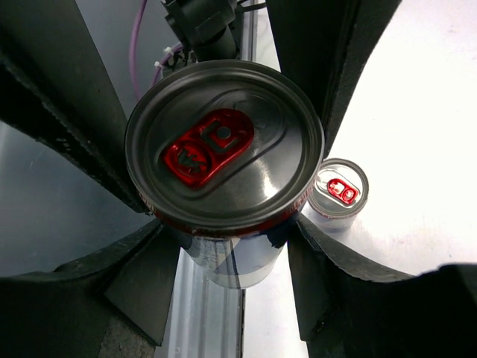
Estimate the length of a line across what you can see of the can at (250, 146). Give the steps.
Real span ≈ 5.0 cm
Edge pixels: (163, 221), (306, 98)
Span in the image = √((306 − 163)² + (221 − 98)²) = 189 px
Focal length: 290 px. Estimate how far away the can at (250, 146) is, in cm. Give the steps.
Depth = focal length × real span / span in the image = 290 × 5.0 / 189 = 7.7 cm
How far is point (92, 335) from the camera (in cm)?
6.5
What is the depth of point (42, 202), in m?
0.491
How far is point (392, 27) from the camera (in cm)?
41.6
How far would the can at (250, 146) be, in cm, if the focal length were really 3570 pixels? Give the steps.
Depth = focal length × real span / span in the image = 3570 × 5.0 / 189 = 94.4 cm
